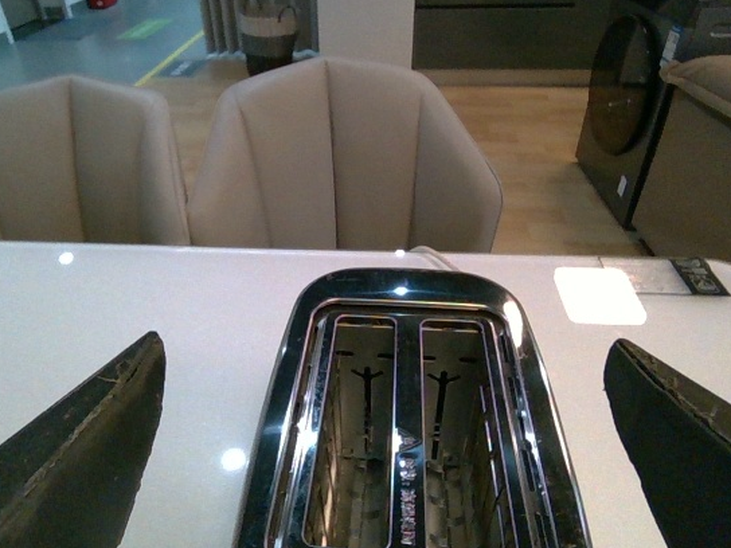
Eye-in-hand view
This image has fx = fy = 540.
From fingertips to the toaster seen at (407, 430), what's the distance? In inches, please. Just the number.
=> 7.3
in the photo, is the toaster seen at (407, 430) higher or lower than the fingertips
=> lower
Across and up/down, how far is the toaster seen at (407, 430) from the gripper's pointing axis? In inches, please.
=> right by 1.0; down by 5.9
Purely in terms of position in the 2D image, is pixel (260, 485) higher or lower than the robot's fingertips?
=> lower
